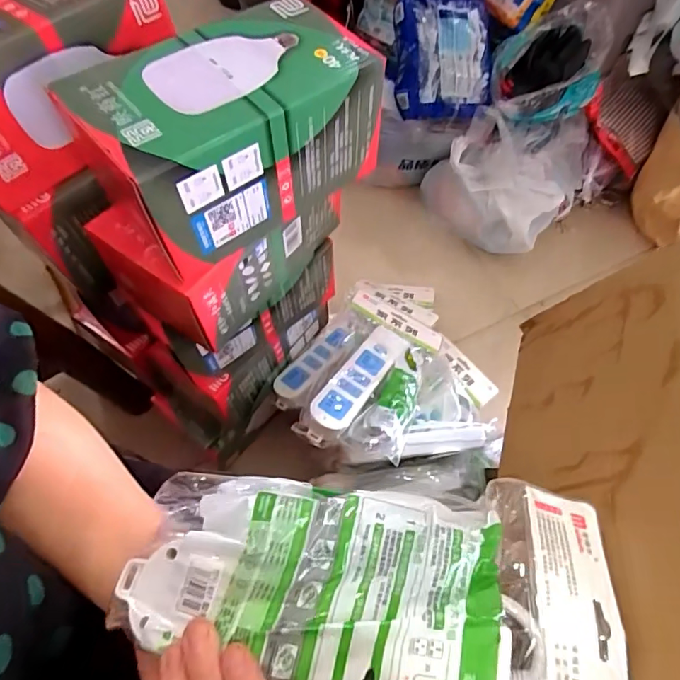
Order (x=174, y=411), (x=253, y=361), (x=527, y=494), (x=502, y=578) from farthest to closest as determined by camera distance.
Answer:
1. (x=174, y=411)
2. (x=253, y=361)
3. (x=527, y=494)
4. (x=502, y=578)

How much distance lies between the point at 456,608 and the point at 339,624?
2.42 inches

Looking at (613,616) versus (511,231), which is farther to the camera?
(511,231)

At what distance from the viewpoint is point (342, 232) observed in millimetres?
1073

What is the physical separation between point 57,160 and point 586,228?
1.010 m

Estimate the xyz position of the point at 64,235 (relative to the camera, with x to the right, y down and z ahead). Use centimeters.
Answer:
(-25.9, -10.2, 49.9)

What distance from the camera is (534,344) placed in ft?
1.691

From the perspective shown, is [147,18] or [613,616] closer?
[613,616]

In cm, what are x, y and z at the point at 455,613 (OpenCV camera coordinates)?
(6.2, 14.2, 26.5)

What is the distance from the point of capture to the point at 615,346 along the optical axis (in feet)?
1.304

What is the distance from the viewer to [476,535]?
0.281m

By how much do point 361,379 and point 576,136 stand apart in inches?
29.62

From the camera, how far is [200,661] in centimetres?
26.3

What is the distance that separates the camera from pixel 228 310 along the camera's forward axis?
49.4cm

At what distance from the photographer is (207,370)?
1.980ft

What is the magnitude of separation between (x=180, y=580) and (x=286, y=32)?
392mm

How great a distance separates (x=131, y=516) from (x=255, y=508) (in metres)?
0.111

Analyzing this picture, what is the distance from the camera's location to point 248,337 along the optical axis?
0.617 m

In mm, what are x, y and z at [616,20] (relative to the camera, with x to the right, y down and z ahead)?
(581, -673, 924)

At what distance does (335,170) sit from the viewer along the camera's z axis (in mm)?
448

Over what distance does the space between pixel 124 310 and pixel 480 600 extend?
1.700 feet

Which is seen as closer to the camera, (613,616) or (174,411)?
(613,616)

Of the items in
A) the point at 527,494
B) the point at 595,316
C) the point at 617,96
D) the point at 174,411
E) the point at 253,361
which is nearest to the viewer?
the point at 527,494
